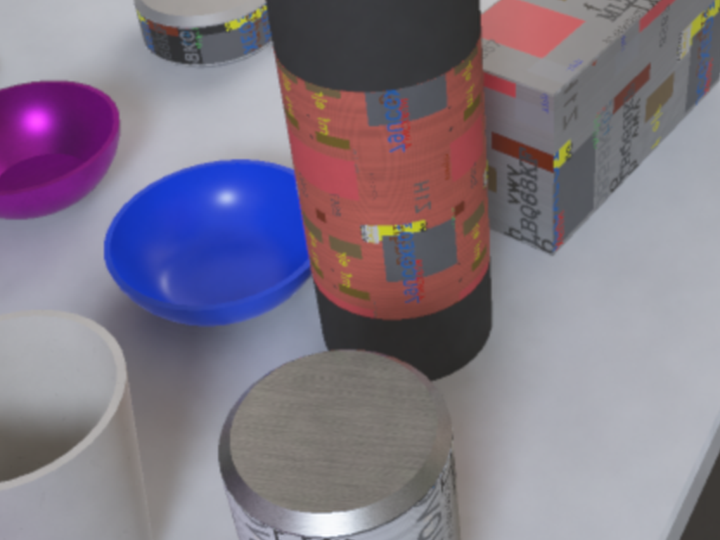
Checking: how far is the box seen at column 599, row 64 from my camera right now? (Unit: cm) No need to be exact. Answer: About 52 cm
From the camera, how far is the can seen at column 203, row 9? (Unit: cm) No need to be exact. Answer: About 68 cm
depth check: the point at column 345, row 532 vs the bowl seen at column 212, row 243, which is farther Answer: The bowl seen at column 212, row 243
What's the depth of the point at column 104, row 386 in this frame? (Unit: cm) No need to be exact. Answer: About 43 cm
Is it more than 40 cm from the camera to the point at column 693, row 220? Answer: Yes
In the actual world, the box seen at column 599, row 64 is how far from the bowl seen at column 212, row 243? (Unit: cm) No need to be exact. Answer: About 20 cm
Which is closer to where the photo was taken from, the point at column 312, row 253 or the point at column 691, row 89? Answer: The point at column 312, row 253
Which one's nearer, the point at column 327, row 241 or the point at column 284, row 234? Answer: The point at column 327, row 241
